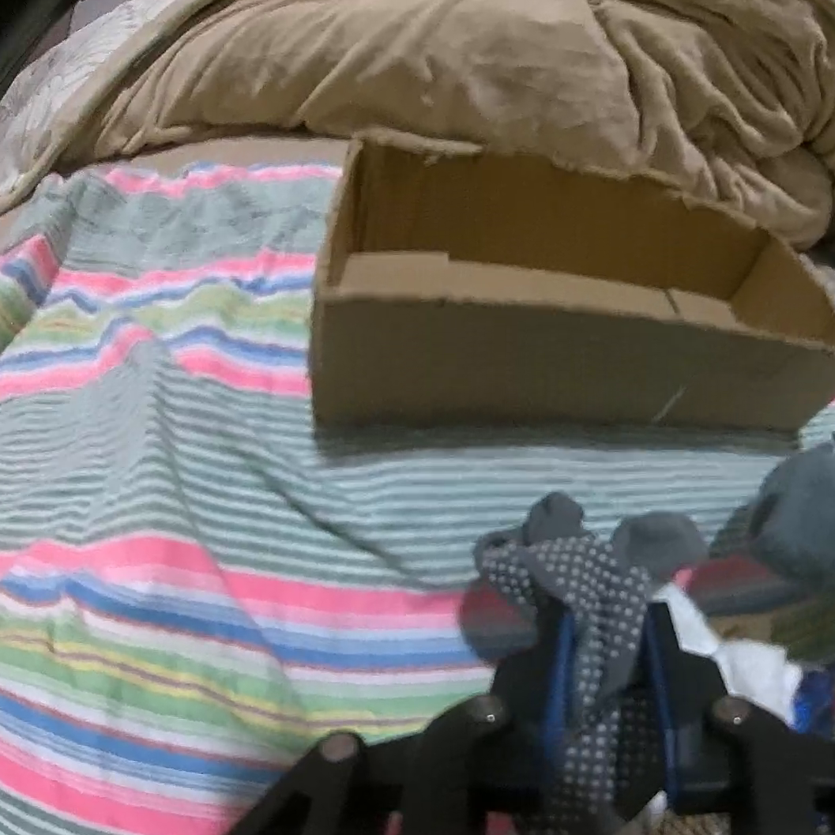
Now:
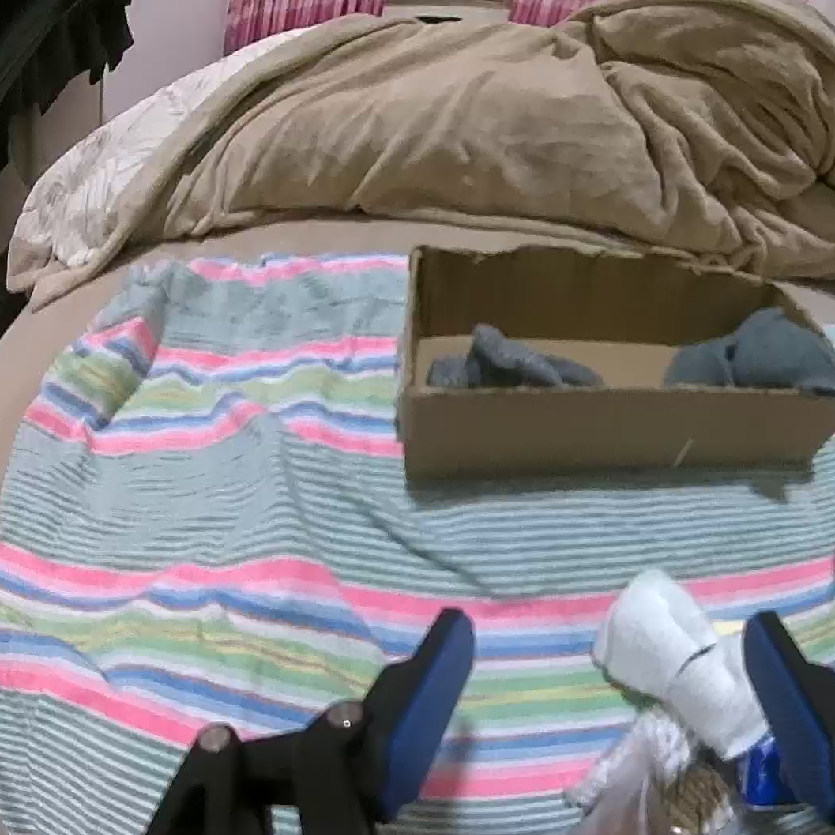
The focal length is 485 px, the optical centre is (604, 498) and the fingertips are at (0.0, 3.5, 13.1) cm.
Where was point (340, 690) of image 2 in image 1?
[223, 719]
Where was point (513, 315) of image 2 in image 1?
[467, 233]
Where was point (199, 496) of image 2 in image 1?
[72, 449]
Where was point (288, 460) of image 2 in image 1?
[165, 399]
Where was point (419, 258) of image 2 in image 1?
[358, 151]
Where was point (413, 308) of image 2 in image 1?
[344, 211]
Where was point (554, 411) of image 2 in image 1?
[514, 334]
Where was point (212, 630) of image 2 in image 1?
[64, 637]
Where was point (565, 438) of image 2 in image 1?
[526, 375]
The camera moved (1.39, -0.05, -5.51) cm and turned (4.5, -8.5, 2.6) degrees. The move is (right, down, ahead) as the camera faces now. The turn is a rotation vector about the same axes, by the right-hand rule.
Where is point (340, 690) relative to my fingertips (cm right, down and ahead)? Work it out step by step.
Match in image 1: (223, 719)
Lens distortion: too large to triangulate
Depth ≈ 15.7 cm
Right of the camera ≈ -10.2 cm
Down from the camera ≈ 7.4 cm
From the fingertips = (right, down, depth) - fingertips = (-10.2, 7.4, 15.7) - (0.0, 3.5, 13.1) = (-10.2, 3.9, 2.6) cm
Would the fingertips close on that exact spot? no
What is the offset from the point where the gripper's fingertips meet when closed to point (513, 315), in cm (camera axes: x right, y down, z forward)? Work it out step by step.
Match in image 1: (467, 233)
Lens distortion: too large to triangulate
Depth ≈ 28.6 cm
Right of the camera ≈ -5.7 cm
Down from the camera ≈ -11.5 cm
From the fingertips = (right, down, depth) - fingertips = (-5.7, -11.5, 28.6) - (0.0, 3.5, 13.1) = (-5.7, -15.0, 15.5) cm
Would the fingertips close on that exact spot? no
